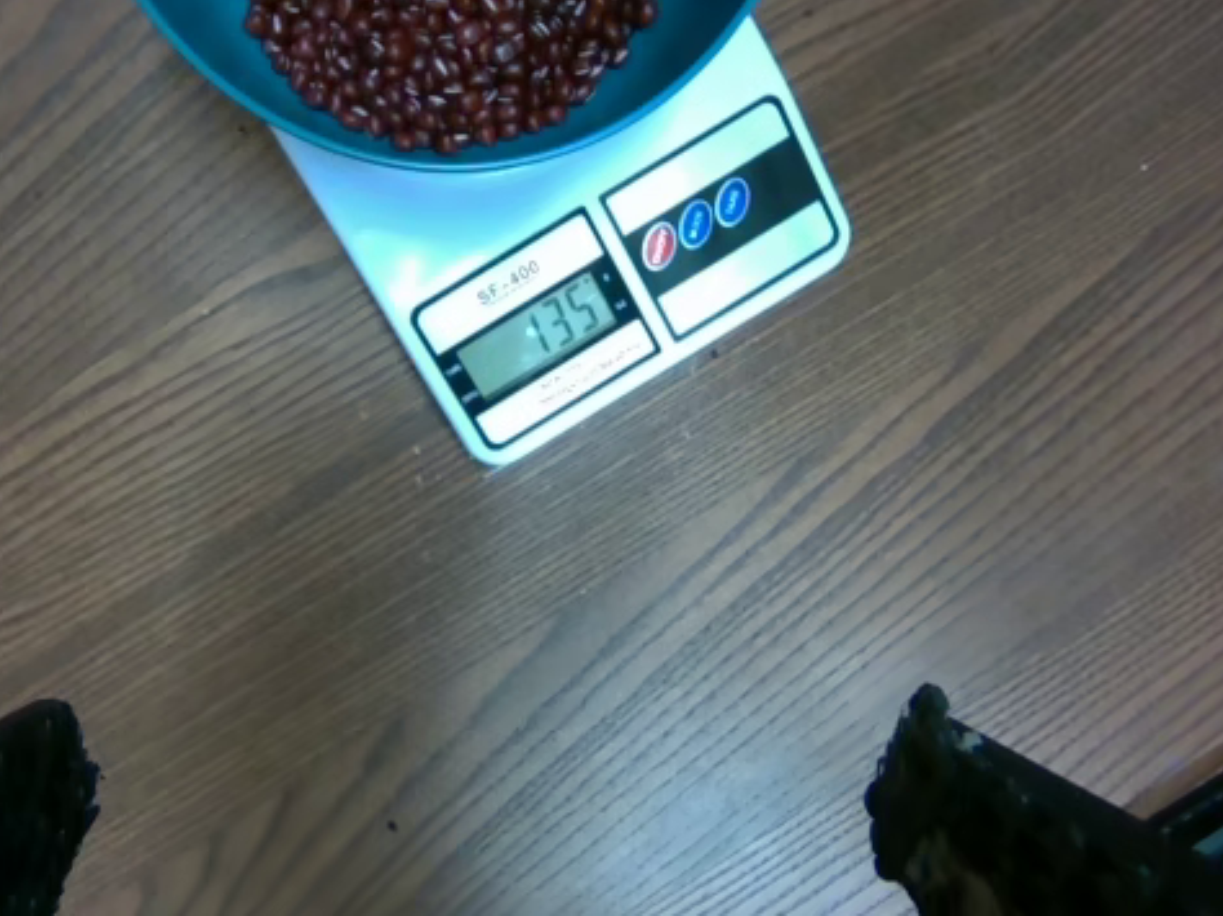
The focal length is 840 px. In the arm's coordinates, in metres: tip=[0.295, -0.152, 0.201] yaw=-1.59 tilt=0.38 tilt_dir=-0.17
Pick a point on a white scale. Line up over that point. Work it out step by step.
White scale: pixel (563, 269)
Going straight down, the gripper lands at: (462, 500)
Offset right in the image: about 0.032 m
Offset up in the image: about 0.081 m
Image right, in the arm's axes = (cos(yaw), sin(yaw)) = (cos(-1.59), sin(-1.59)) = (-0.019, -1.000)
Image up, in the arm's axes = (-sin(yaw), cos(yaw)) = (1.000, -0.019)
Move = offset right * image right + offset up * image up = 0.032 * (-0.019, -1.000) + 0.081 * (1.000, -0.019) = (0.080, -0.034) m
New position = tip + move = (0.295, -0.152) + (0.080, -0.034) = (0.375, -0.186) m
Distance to move = sqrt(0.080^2 + (-0.034)^2) = 0.087 m
Lined up already (within 0.02 m)? 0.087 >= 0.02, so no
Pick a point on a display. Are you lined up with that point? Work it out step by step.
Display: pixel (563, 321)
Going straight down, the gripper lands at: (462, 500)
Offset right in the image: about 0.034 m
Offset up in the image: about 0.064 m
Image right, in the arm's axes = (cos(yaw), sin(yaw)) = (cos(-1.59), sin(-1.59)) = (-0.019, -1.000)
Image up, in the arm's axes = (-sin(yaw), cos(yaw)) = (1.000, -0.019)
Move = offset right * image right + offset up * image up = 0.034 * (-0.019, -1.000) + 0.064 * (1.000, -0.019) = (0.063, -0.035) m
New position = tip + move = (0.295, -0.152) + (0.063, -0.035) = (0.358, -0.187) m
Distance to move = sqrt(0.063^2 + (-0.035)^2) = 0.072 m
Lined up (within 0.02 m)? 0.072 >= 0.02, so no
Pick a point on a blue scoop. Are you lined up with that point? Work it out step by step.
Blue scoop: pixel (690, 42)
Going straight down, the gripper lands at: (462, 500)
Offset right in the image: about 0.056 m
Offset up in the image: about 0.130 m
Image right, in the arm's axes = (cos(yaw), sin(yaw)) = (cos(-1.59), sin(-1.59)) = (-0.019, -1.000)
Image up, in the arm's axes = (-sin(yaw), cos(yaw)) = (1.000, -0.019)
Move = offset right * image right + offset up * image up = 0.056 * (-0.019, -1.000) + 0.130 * (1.000, -0.019) = (0.129, -0.058) m
New position = tip + move = (0.295, -0.152) + (0.129, -0.058) = (0.424, -0.210) m
Distance to move = sqrt(0.129^2 + (-0.058)^2) = 0.141 m
Lined up (within 0.02 m)? 0.141 >= 0.02, so no
